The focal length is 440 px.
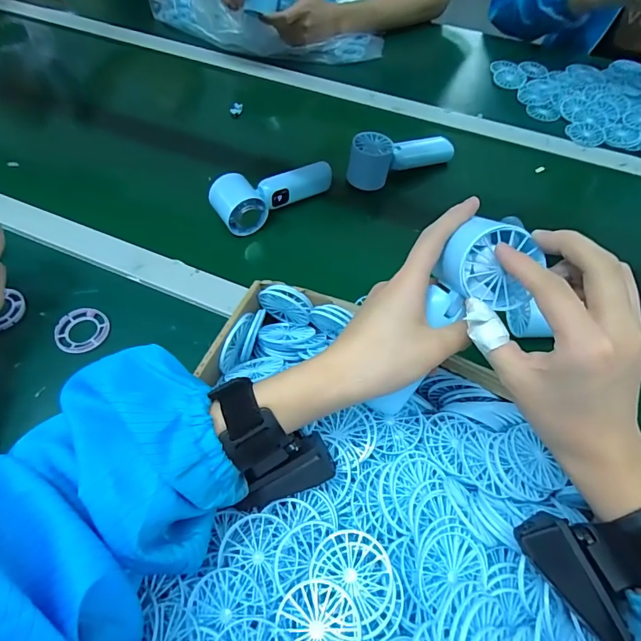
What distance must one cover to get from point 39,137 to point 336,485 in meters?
1.045

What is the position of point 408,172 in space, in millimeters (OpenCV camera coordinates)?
(127, -213, 631)

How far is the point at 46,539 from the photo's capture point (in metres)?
0.212

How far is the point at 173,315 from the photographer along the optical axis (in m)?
0.479

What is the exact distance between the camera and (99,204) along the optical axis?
109.6 centimetres

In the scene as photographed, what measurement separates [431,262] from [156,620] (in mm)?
284

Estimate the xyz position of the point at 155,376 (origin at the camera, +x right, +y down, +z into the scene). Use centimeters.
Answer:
(-10.0, 3.4, 26.5)

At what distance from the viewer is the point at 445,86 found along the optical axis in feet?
3.197

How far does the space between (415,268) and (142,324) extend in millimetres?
319

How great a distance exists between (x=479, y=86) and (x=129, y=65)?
2.781ft

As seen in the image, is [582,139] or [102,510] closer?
[102,510]

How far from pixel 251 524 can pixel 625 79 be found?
2.901 feet

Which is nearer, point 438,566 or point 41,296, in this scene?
point 438,566

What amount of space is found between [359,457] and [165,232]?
1.064 m

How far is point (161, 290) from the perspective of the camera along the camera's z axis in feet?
1.616

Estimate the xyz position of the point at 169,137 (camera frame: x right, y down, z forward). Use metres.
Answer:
(-0.401, -0.486, 1.166)

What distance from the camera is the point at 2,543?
0.206m

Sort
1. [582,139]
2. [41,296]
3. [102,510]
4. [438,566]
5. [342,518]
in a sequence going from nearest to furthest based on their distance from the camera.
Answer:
1. [102,510]
2. [438,566]
3. [342,518]
4. [41,296]
5. [582,139]

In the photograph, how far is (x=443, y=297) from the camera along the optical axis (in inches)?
11.91

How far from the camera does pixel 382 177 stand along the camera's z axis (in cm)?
58.7

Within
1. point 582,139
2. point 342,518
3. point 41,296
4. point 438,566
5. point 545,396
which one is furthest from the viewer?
point 582,139

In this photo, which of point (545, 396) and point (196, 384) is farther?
point (196, 384)

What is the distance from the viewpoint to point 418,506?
0.975 feet
